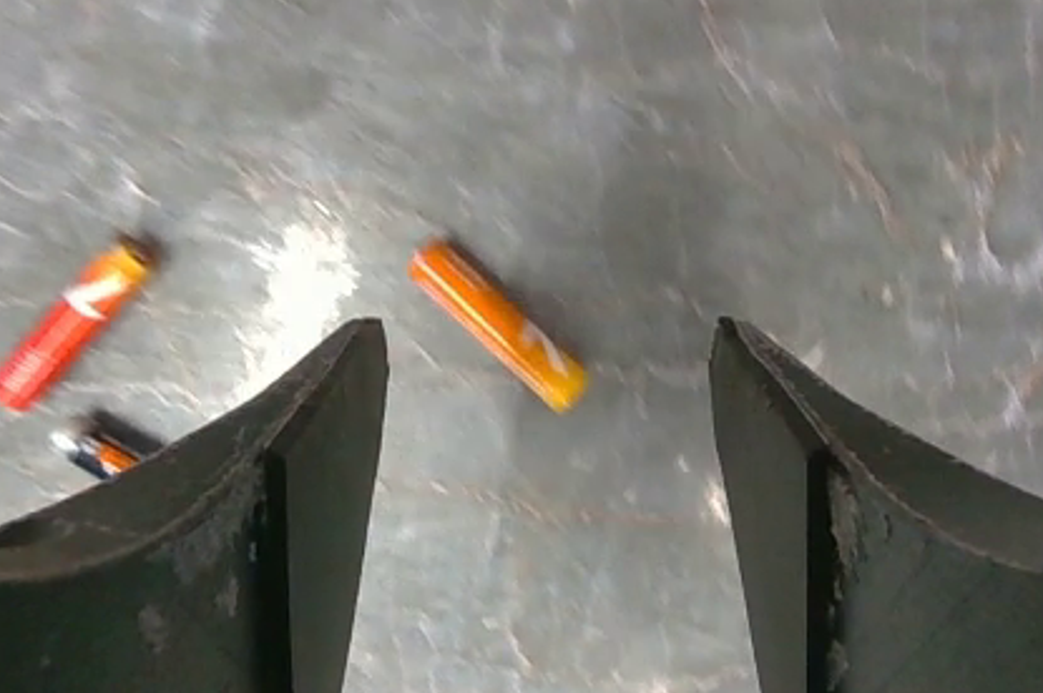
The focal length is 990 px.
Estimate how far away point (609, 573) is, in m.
0.21
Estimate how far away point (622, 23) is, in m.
0.21
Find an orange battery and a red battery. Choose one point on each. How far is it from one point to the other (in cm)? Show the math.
Orange battery: pixel (443, 272), depth ≈ 20.5 cm
Red battery: pixel (119, 272), depth ≈ 20.2 cm
Offset across the image ≈ 6.7 cm
Depth offset = 20.5 - 20.2 = 0.3 cm
Distance = sqrt(offset across the image^2 + depth offset^2) = sqrt(6.7^2 + 0.3^2) = 6.7 cm
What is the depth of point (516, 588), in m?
0.21
